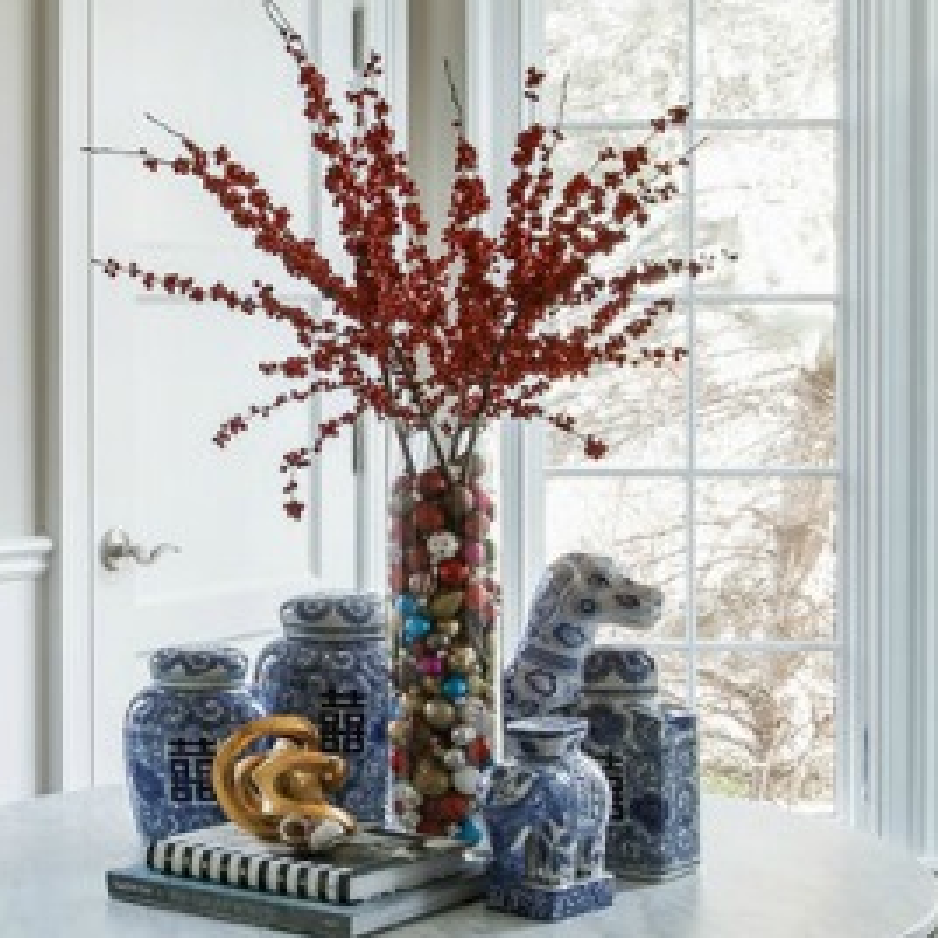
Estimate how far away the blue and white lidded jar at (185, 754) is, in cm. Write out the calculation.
Edges: (185, 646), (185, 833)
Actual size: about 17.8 cm
Size in the image = 833 - 646 = 187 px
Focal length: about 2470 px
Distance from the camera = focal length * actual size / size in the image = 2470 * 17.8 / 187 = 235.1 cm
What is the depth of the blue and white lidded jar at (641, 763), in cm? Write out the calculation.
Edges: (631, 645), (655, 882)
Actual size: about 22.4 cm
Size in the image = sqrt((655 - 631)^2 + (882 - 645)^2) = 238 px
Distance from the camera = focal length * actual size / size in the image = 2470 * 22.4 / 238 = 232.5 cm
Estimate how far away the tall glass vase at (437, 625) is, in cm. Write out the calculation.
Edges: (445, 461), (445, 839)
Actual size: about 35.3 cm
Size in the image = 839 - 461 = 378 px
Distance from the camera = focal length * actual size / size in the image = 2470 * 35.3 / 378 = 230.7 cm
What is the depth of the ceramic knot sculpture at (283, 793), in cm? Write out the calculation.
Edges: (212, 784), (345, 784)
Actual size: about 12.0 cm
Size in the image = 345 - 212 = 133 px
Distance from the camera = focal length * actual size / size in the image = 2470 * 12.0 / 133 = 222.9 cm
